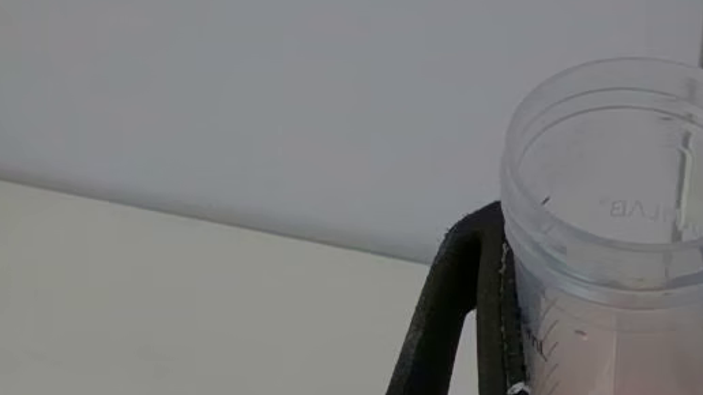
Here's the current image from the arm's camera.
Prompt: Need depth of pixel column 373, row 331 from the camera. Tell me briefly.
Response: The depth is 12.5 inches.

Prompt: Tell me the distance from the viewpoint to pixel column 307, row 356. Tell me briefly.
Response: About 12.2 inches.

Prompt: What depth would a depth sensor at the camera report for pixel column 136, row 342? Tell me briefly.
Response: Somewhere near 13.0 inches.

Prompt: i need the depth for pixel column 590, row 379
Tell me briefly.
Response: 4.2 inches from the camera.

